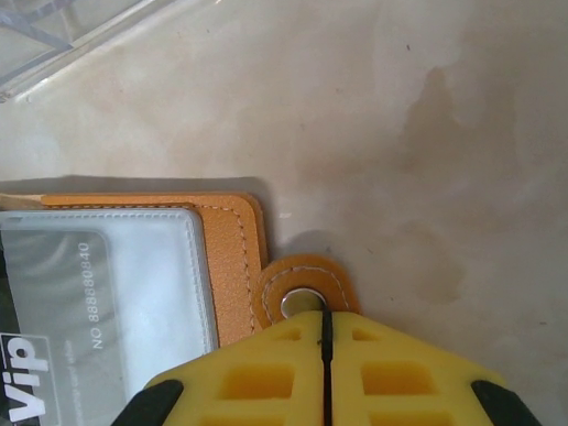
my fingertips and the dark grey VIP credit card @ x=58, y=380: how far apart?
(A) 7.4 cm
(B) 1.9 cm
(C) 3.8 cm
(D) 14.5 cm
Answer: (A)
